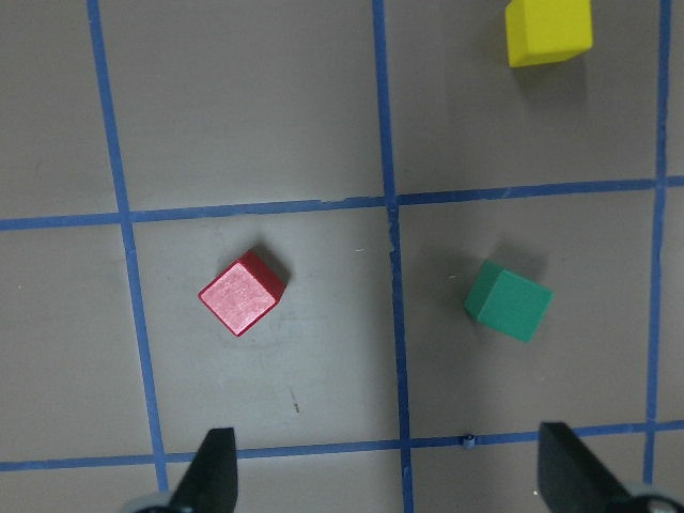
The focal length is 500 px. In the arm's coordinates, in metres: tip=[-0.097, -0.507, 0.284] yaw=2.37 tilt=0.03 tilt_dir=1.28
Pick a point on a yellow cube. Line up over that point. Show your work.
Yellow cube: pixel (547, 31)
Going straight down, the gripper lands at: (356, 276)
Offset right in the picture ≈ 0.146 m
Offset up in the picture ≈ 0.195 m
Picture right, in the arm's axes = (cos(yaw), sin(yaw)) = (cos(2.37), sin(2.37)) = (-0.717, 0.697)
Picture up, in the arm's axes = (-sin(yaw), cos(yaw)) = (-0.697, -0.717)
Move = offset right × picture right + offset up × picture up = 0.146 × (-0.717, 0.697) + 0.195 × (-0.697, -0.717) = (-0.241, -0.038) m
Target = tip + move = (-0.097, -0.507) + (-0.241, -0.038) = (-0.338, -0.545) m
Distance to move = √((-0.241)² + (-0.038)²) = 0.244 m
Lined up before the move (within 0.02 m)? 0.244 ≥ 0.02, so no
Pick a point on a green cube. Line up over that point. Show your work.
Green cube: pixel (509, 304)
Going straight down, the gripper lands at: (356, 276)
Offset right in the picture ≈ 0.125 m
Offset up in the picture ≈ -0.017 m
Picture right, in the arm's axes = (cos(yaw), sin(yaw)) = (cos(2.37), sin(2.37)) = (-0.717, 0.697)
Picture up, in the arm's axes = (-sin(yaw), cos(yaw)) = (-0.697, -0.717)
Move = offset right × picture right + offset up × picture up = 0.125 × (-0.717, 0.697) + (-0.017) × (-0.697, -0.717) = (-0.078, 0.099) m
Target = tip + move = (-0.097, -0.507) + (-0.078, 0.099) = (-0.175, -0.408) m
Distance to move = √((-0.078)² + 0.099²) = 0.126 m
Lined up before the move (within 0.02 m)? 0.126 ≥ 0.02, so no
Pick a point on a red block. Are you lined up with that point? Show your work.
Red block: pixel (248, 289)
Going straight down, the gripper lands at: (356, 276)
Offset right in the picture ≈ -0.089 m
Offset up in the picture ≈ 0.000 m
Picture right, in the arm's axes = (cos(yaw), sin(yaw)) = (cos(2.37), sin(2.37)) = (-0.717, 0.697)
Picture up, in the arm's axes = (-sin(yaw), cos(yaw)) = (-0.697, -0.717)
Move = offset right × picture right + offset up × picture up = -0.089 × (-0.717, 0.697) + 0.000 × (-0.697, -0.717) = (0.064, -0.062) m
Target = tip + move = (-0.097, -0.507) + (0.064, -0.062) = (-0.033, -0.569) m
Distance to move = √(0.064² + (-0.062)²) = 0.089 m
Lined up (within 0.02 m)? 0.089 ≥ 0.02, so no
